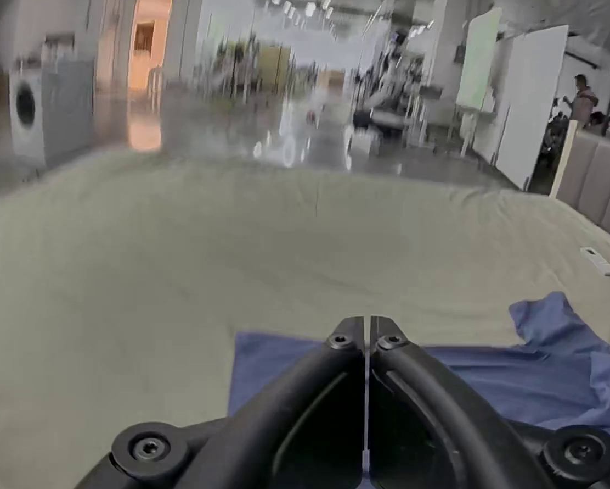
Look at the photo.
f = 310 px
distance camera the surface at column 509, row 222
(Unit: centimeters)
84.4cm.

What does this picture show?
A black two-fingered gripper is over a blue cloth item on a pale, sheet-covered surface, with a large room holding a white front-loading machine and other equipment in the background.

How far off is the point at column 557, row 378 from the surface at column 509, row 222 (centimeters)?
63.1cm.

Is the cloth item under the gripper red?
No, it is blue.

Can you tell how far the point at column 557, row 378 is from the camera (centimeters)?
35.1cm.

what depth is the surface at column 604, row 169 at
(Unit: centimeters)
78.2cm.

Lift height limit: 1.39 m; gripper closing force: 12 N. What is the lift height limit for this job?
The lift height limit is 1.39 m.

